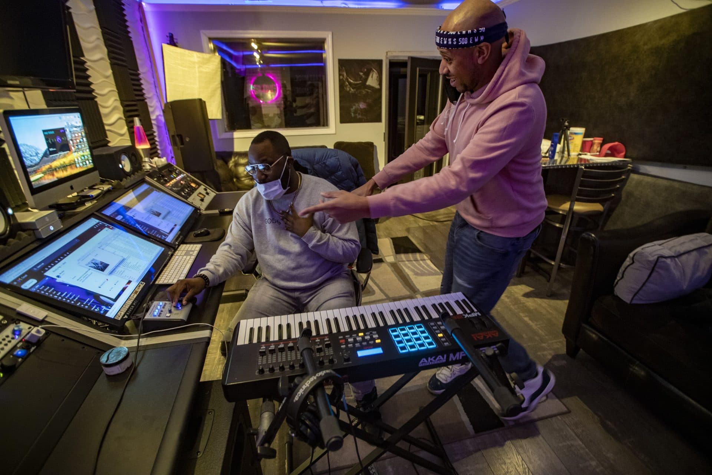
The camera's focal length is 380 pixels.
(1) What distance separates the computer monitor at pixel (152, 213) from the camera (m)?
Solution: 1.816 meters
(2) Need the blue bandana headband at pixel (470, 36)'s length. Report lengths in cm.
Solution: 20.3 centimeters
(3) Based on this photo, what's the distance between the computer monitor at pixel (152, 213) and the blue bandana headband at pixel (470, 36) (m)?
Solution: 1.558 meters
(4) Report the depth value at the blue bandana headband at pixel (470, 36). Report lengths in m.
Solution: 1.064 meters
